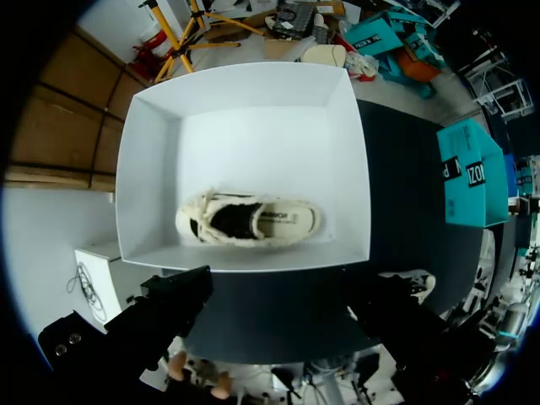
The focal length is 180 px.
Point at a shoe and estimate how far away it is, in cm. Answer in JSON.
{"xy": [218, 218], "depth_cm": 28.2}
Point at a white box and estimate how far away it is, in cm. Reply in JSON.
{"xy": [272, 128], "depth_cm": 33.9}
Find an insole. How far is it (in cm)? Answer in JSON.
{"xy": [283, 219], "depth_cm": 31.3}
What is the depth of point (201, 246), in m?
0.33
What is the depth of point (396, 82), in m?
1.09
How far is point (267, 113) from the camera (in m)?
0.34
